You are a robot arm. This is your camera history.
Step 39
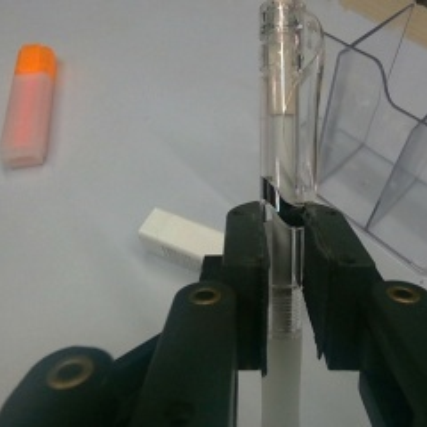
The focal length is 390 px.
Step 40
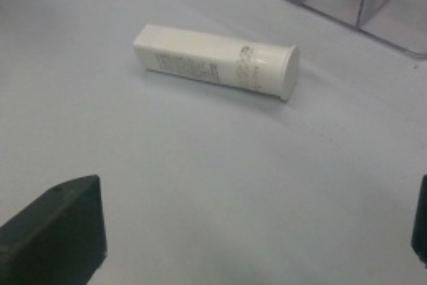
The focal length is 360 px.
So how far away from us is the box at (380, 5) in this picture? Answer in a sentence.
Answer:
Measured from the camera, the box at (380, 5) is 7.9 inches away.
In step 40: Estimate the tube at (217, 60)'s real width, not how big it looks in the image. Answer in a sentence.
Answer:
To fit around the tube at (217, 60), the fingers should spread 1.0 inches.
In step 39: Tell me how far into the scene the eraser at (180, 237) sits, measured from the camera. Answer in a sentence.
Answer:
The eraser at (180, 237) is at a depth of 7.8 inches.
